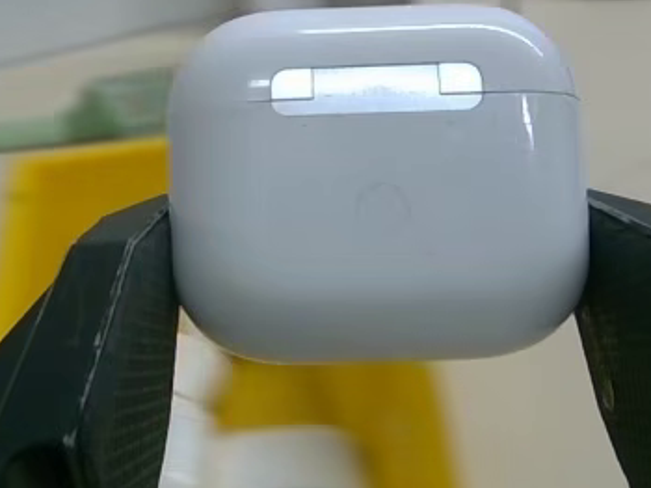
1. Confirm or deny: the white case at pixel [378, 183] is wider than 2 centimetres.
yes
